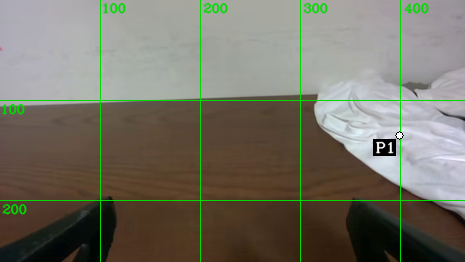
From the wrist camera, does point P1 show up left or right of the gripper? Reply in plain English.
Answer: Point P1 lies to the gripper's right.
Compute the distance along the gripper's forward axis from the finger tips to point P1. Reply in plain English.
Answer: Measured along the approach axis, the fingertips are short of point P1 by 26.0 centimeters.
